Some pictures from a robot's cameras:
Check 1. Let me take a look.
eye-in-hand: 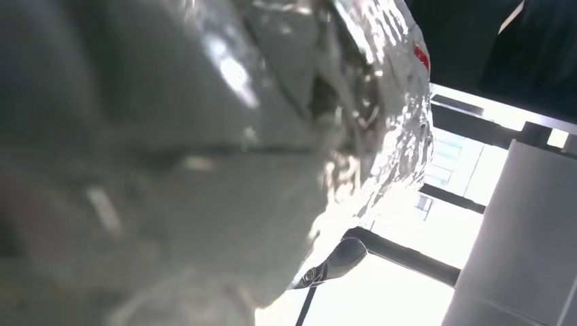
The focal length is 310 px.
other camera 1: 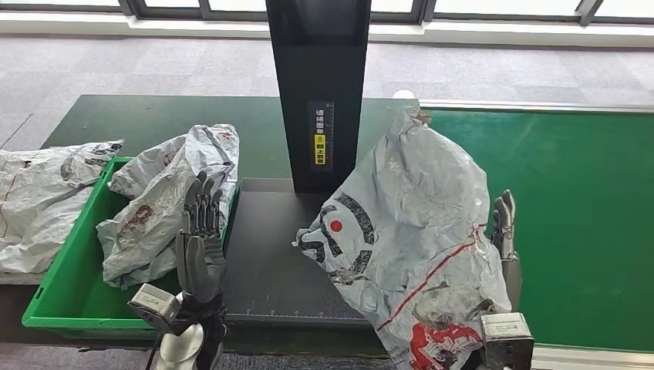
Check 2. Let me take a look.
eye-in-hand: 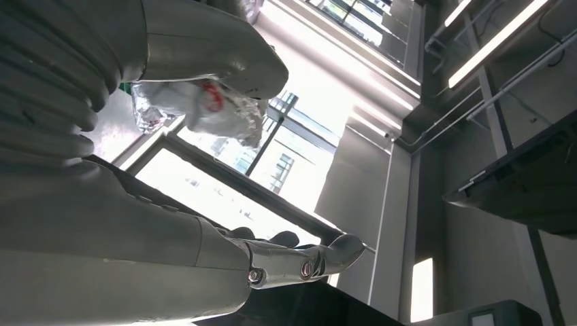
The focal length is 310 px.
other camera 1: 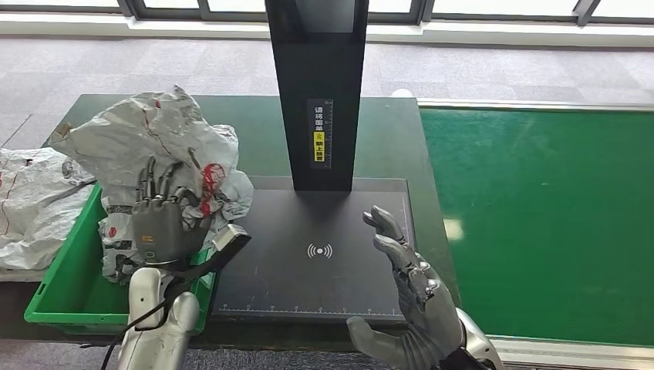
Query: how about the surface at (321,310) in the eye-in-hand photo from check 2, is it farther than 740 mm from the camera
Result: No
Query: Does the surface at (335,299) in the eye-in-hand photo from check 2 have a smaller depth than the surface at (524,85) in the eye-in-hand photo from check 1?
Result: No
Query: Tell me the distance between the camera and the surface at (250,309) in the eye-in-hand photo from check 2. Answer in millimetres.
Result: 419 mm
